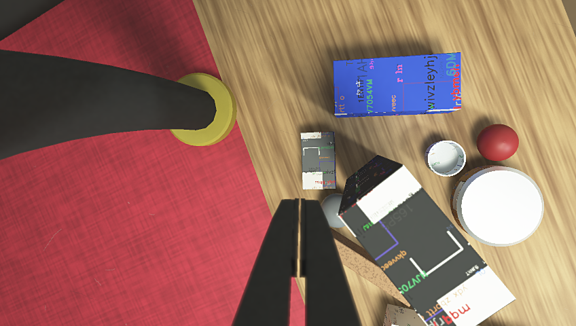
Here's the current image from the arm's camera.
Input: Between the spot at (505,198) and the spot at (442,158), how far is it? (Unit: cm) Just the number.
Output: 8
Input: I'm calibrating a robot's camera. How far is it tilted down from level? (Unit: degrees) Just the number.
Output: 80
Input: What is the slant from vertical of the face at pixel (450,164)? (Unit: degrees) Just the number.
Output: 90
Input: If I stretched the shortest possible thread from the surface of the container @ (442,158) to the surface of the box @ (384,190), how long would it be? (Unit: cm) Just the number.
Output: 3
